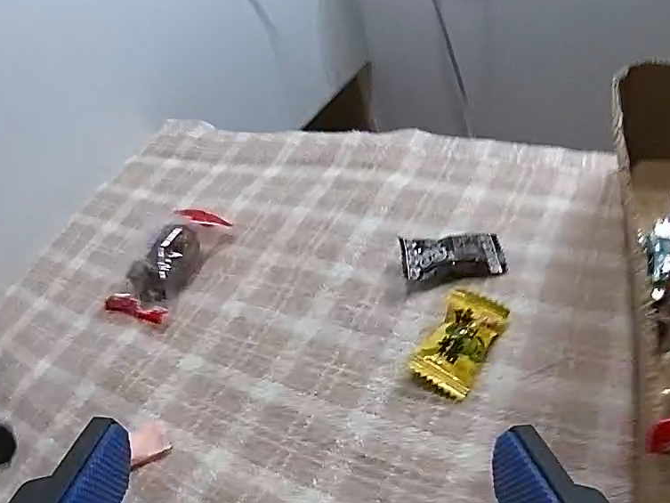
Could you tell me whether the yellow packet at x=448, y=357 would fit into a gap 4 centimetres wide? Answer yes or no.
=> yes
